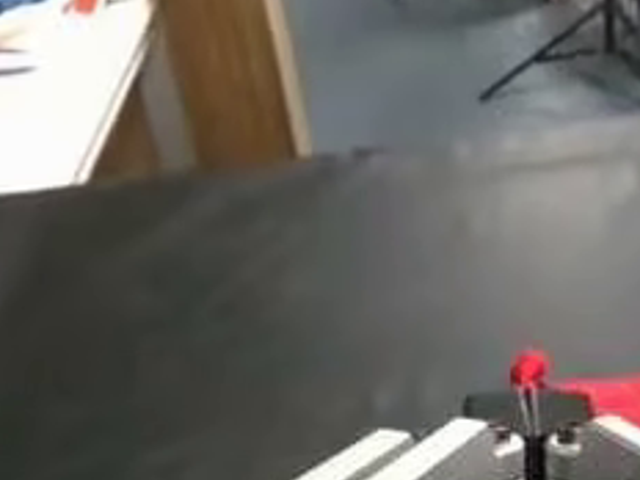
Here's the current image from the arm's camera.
Input: Estimate the distance between the camera and point column 522, row 56. Measure in centimetres.
Output: roughly 270.6 cm
Input: At what distance from the camera does point column 108, row 376 appear? Measure in centimetres.
Output: roughly 44.5 cm
Input: Estimate how far from the lens point column 95, row 211 is. Measure in centimetres.
Output: roughly 57.8 cm
Input: hey which is further back, point column 633, row 28 or point column 467, row 274
Output: point column 633, row 28
Input: From where this photo was taken, how far away is point column 244, row 158? Measure in centimetres.
Output: roughly 118.8 cm
Input: How far off is point column 274, row 100 from whoever took this picture? Measure in centimetres.
Output: roughly 105.6 cm
Input: Distance between point column 467, row 274 and point column 274, row 100 please
Measure in centimetres.
Output: roughly 63.3 cm
